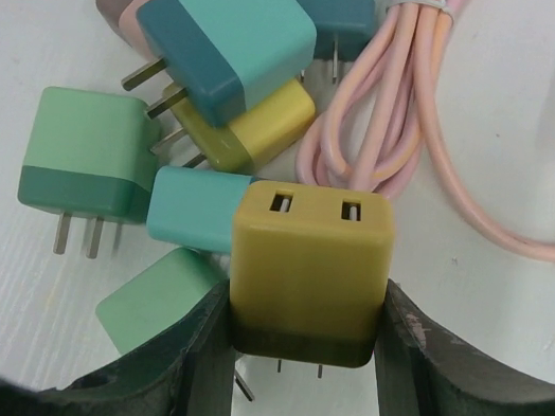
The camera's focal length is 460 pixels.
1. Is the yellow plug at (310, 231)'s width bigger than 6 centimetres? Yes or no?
No.
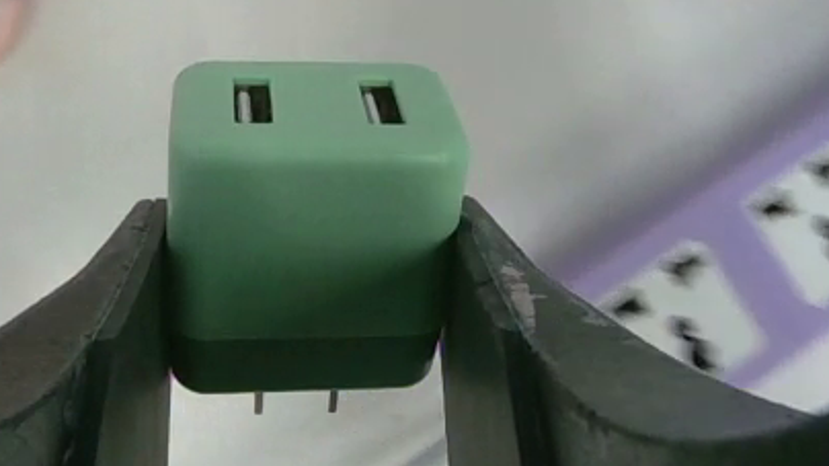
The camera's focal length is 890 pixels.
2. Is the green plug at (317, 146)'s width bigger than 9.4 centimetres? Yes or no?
No.
